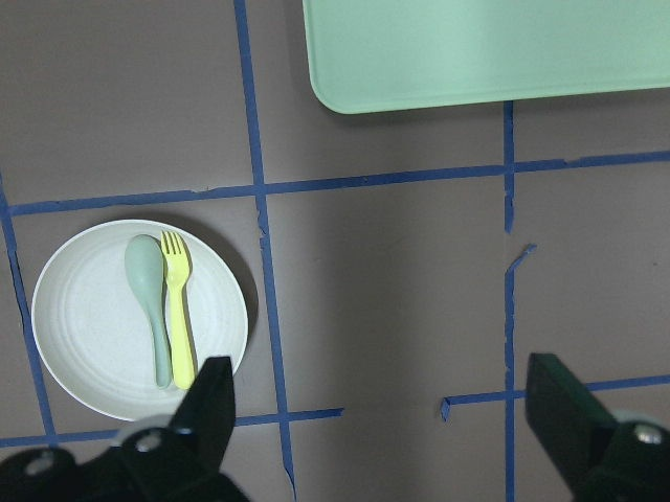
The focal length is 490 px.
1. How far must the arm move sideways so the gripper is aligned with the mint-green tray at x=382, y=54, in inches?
The arm's lateral step to align the jaws with the mint-green tray at x=382, y=54 is 0.7 in to the right.
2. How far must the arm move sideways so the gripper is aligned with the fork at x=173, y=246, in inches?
The arm's lateral step to align the jaws with the fork at x=173, y=246 is 7.0 in to the left.
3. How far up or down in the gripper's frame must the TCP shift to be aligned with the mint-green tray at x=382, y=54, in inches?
The up/down move of the end effector in its own frame that lines it up with the mint-green tray at x=382, y=54 is 6.0 in up.
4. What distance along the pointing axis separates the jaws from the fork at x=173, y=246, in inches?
Counting only the direction the gripper points, the fork at x=173, y=246 is ahead of the jaw tips by 11.8 in.
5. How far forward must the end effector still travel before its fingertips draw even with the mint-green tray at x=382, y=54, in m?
Projected onto the approach axis, the distance from the fingertips to the mint-green tray at x=382, y=54 comes to 0.322 m.
